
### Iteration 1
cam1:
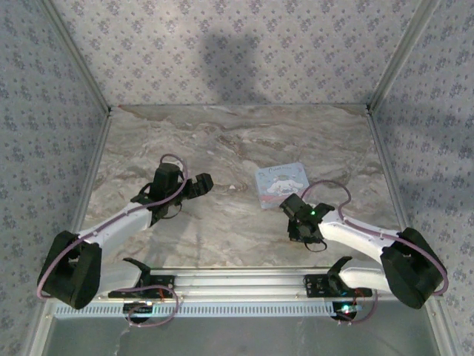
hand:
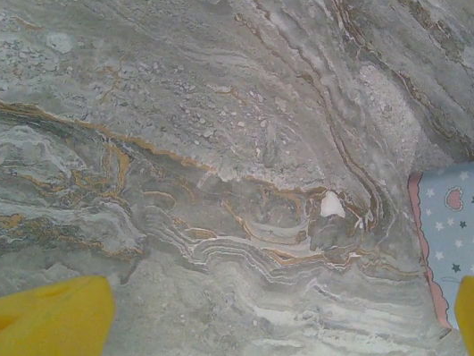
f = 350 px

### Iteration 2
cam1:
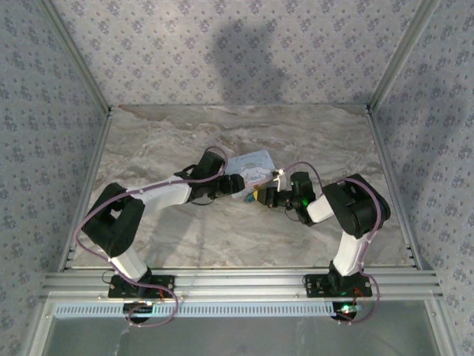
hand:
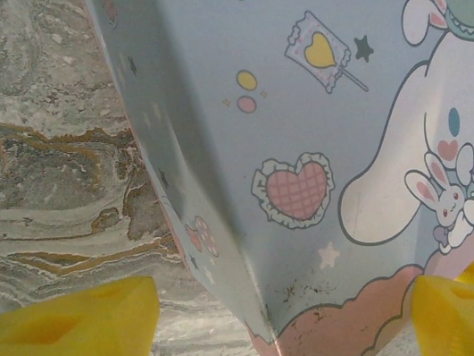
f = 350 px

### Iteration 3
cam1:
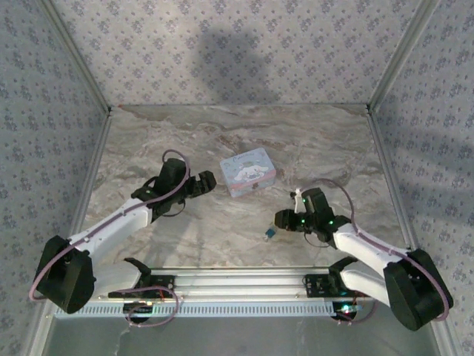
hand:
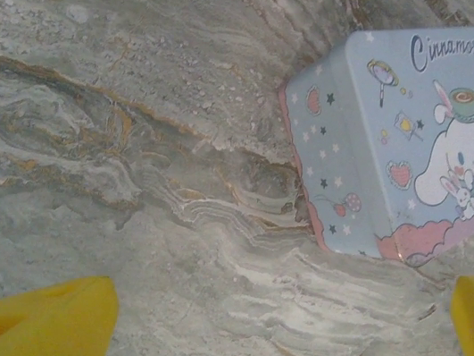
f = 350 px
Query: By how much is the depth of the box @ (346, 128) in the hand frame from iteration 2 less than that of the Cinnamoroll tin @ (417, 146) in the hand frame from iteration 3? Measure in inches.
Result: 4.7 inches
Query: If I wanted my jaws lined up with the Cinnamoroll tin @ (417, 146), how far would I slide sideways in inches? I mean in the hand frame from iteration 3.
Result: 2.9 inches to the right
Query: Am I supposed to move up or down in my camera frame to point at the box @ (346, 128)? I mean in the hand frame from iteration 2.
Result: up
